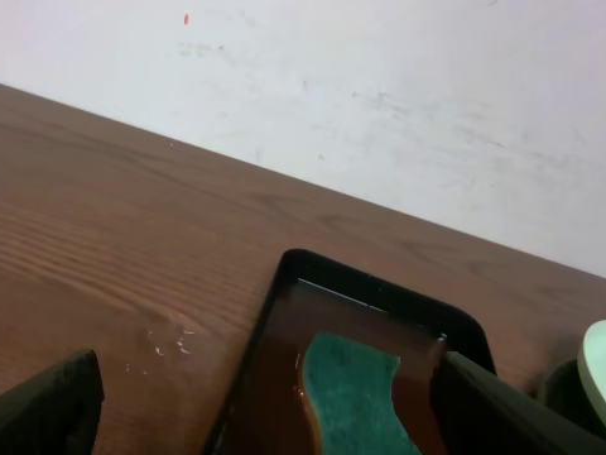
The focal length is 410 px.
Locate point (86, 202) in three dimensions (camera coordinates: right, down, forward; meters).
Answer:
(-0.216, -0.024, 0.391)

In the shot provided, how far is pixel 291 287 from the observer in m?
0.373

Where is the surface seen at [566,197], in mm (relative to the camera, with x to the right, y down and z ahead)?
(370, -42, 609)

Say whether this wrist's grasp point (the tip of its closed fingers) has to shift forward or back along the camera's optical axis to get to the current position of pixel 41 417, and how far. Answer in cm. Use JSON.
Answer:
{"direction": "back", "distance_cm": 2.7}

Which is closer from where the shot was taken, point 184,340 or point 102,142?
point 184,340

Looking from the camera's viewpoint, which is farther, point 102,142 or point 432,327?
point 102,142

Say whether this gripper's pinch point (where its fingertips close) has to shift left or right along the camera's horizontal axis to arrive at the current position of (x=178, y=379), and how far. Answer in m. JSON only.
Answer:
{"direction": "left", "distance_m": 0.075}

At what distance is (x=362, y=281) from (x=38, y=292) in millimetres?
262

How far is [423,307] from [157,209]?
28.0 centimetres

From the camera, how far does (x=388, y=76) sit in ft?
1.742

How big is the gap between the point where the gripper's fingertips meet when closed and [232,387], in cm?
17.6

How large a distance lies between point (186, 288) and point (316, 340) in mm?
119

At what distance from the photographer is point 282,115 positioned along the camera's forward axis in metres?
0.558

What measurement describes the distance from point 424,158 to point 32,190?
48.1 cm

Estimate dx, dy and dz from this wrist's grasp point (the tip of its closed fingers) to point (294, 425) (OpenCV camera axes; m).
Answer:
(0.003, 0.093, 0.168)

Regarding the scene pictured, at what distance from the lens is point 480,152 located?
57.7 centimetres

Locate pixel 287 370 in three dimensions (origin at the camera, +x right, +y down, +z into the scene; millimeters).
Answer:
(-12, 104, 296)

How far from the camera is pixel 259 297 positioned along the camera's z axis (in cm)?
36.5

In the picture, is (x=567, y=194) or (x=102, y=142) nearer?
(x=102, y=142)

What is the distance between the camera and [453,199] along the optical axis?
0.613 meters

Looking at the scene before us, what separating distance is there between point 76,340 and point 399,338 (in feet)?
0.857

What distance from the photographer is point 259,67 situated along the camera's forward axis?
528mm

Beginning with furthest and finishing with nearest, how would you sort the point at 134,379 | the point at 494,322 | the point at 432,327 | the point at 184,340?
the point at 494,322
the point at 432,327
the point at 184,340
the point at 134,379

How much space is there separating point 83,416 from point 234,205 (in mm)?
403

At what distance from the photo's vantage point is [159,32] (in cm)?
50.9

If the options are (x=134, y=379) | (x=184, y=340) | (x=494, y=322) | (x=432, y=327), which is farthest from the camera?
(x=494, y=322)

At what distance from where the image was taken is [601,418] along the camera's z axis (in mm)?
346
